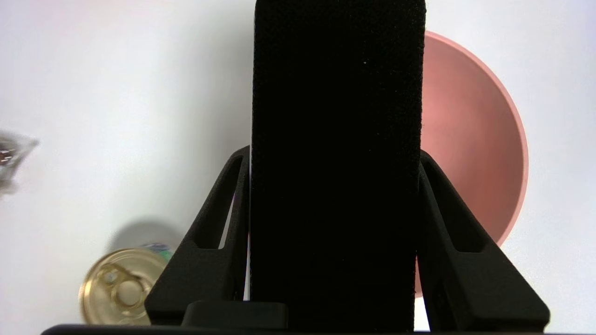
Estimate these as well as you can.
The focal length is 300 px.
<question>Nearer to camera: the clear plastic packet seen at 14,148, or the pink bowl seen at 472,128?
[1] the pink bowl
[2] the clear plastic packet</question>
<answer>[1] the pink bowl</answer>
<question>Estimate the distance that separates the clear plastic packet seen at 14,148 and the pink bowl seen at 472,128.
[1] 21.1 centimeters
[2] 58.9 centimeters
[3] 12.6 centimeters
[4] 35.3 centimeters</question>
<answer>[4] 35.3 centimeters</answer>
